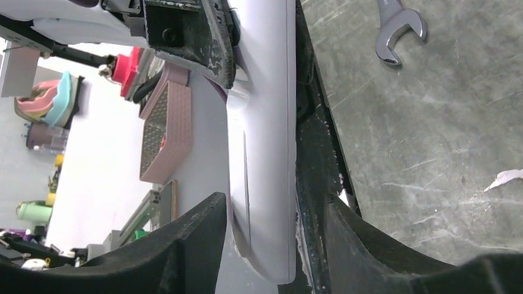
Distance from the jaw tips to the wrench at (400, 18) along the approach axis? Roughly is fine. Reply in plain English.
The along-axis distance from the fingertips to the wrench at (400, 18) works out to 0.20 metres.

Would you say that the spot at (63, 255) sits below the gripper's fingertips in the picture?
Yes.

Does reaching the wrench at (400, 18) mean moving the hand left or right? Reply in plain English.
For alignment with the wrench at (400, 18), the direction of travel is right.

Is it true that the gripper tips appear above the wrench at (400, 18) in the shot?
No.

